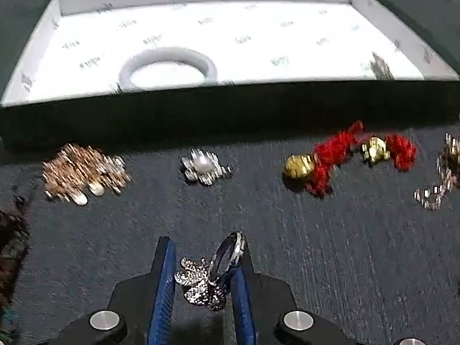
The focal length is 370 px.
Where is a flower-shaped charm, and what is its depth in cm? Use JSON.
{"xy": [201, 167], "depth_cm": 19.5}
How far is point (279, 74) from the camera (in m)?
0.268
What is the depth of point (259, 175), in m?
0.199
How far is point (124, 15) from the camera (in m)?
0.341
